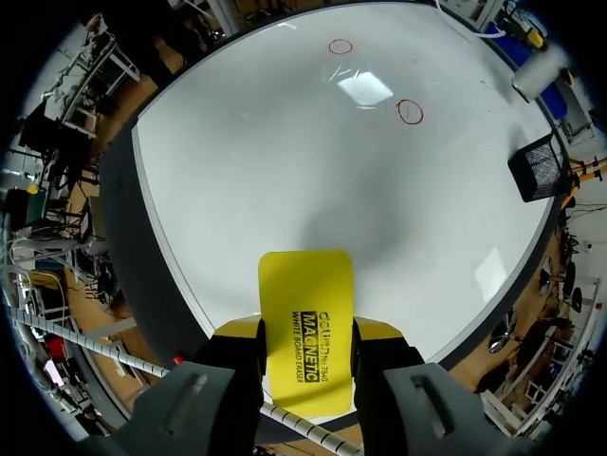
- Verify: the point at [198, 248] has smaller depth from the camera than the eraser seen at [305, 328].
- No.
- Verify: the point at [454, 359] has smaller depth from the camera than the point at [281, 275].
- No.
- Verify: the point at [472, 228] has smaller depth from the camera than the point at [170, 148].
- Yes.
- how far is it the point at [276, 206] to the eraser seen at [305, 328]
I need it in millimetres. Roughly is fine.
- Roughly 132 mm.
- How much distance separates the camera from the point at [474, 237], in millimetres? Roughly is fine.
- Roughly 174 mm.
